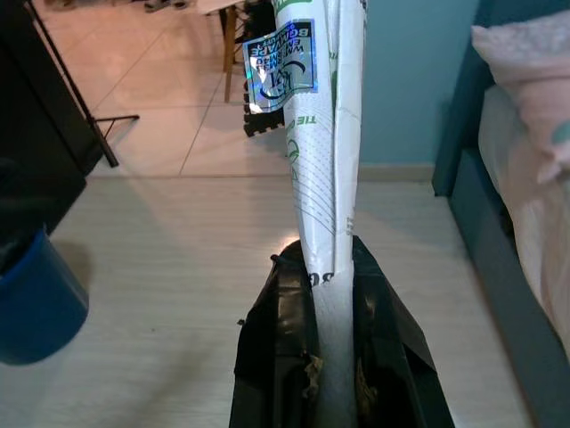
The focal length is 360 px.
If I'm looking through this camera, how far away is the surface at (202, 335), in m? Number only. 0.87
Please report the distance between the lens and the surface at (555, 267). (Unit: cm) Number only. 55
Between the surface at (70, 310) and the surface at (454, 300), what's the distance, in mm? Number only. 916
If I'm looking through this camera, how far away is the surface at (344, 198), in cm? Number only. 8
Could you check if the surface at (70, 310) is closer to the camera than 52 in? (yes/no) yes
